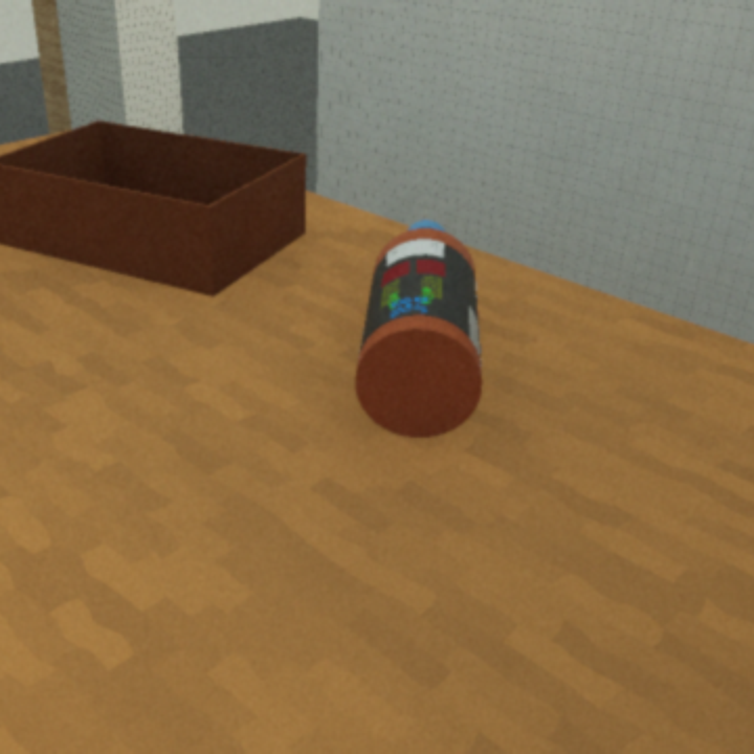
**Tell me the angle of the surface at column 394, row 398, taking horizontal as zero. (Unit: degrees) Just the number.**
90

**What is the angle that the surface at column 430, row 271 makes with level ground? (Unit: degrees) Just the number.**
5

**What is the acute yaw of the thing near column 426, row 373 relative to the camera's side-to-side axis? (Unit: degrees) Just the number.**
86

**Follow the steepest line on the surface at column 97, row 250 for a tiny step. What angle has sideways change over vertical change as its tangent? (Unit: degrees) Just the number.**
0

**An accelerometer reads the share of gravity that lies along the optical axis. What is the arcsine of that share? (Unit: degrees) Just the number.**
30

